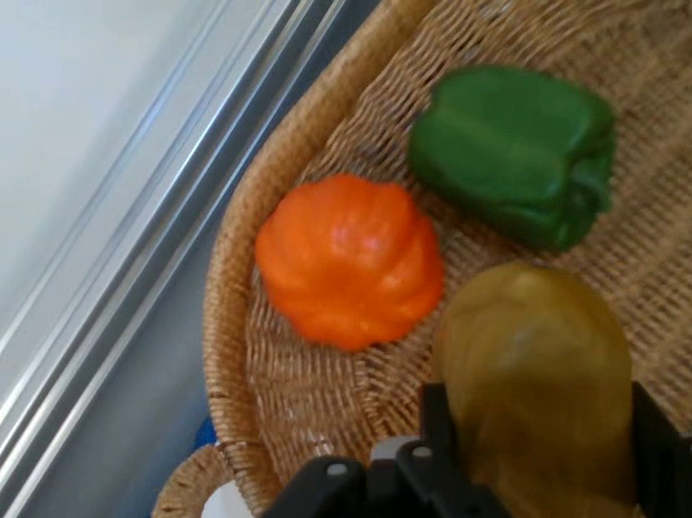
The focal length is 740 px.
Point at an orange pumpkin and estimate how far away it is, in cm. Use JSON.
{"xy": [349, 257], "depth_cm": 31.2}
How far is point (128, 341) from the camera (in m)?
0.466
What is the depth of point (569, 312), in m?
0.162
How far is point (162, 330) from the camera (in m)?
0.484
